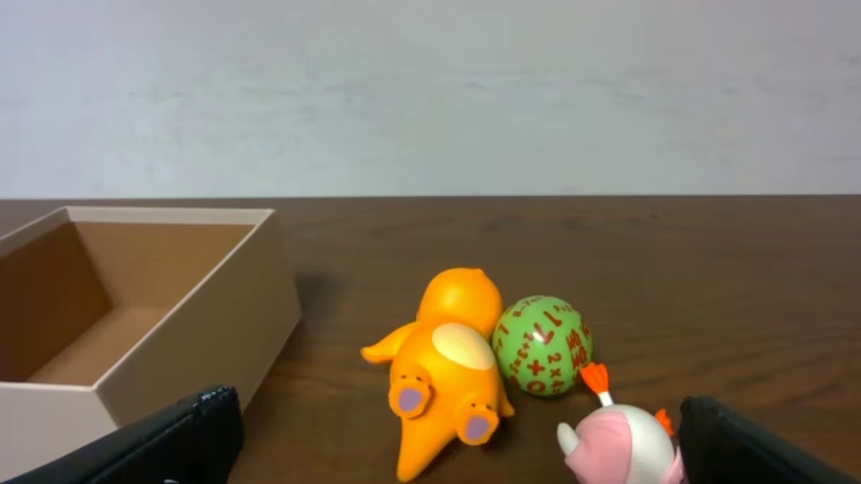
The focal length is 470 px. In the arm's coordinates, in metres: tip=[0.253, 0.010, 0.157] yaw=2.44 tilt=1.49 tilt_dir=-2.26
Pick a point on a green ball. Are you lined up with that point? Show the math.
Green ball: pixel (543, 346)
Spot straight below the gripper: below the image
Error right in the image: about 0.041 m
Error up in the image: about 0.155 m
Image right, in the arm's axes = (cos(yaw), sin(yaw)) = (cos(2.44), sin(2.44)) = (-0.764, 0.645)
Image up, in the arm's axes = (-sin(yaw), cos(yaw)) = (-0.645, -0.764)
Move = error right * image right + error up * image up = 0.041 * (-0.764, 0.645) + 0.155 * (-0.645, -0.764) = (-0.131, -0.092) m
Goal = tip + move = (0.253, 0.010) + (-0.131, -0.092) = (0.122, -0.082) m
Length of the move = sqrt((-0.131)^2 + (-0.092)^2) = 0.160 m
Lined up (within 0.02 m)? 0.160 >= 0.02, so no
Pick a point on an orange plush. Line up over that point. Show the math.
Orange plush: pixel (448, 370)
Spot straight below the gripper: below the image
Error right in the image: about -0.014 m
Error up in the image: about 0.119 m
Image right, in the arm's axes = (cos(yaw), sin(yaw)) = (cos(2.44), sin(2.44)) = (-0.764, 0.645)
Image up, in the arm's axes = (-sin(yaw), cos(yaw)) = (-0.645, -0.764)
Move = error right * image right + error up * image up = -0.014 * (-0.764, 0.645) + 0.119 * (-0.645, -0.764) = (-0.066, -0.100) m
Goal = tip + move = (0.253, 0.010) + (-0.066, -0.100) = (0.187, -0.090) m
Length of the move = sqrt((-0.066)^2 + (-0.100)^2) = 0.120 m
Lined up before the move (within 0.02 m)? 0.120 >= 0.02, so no
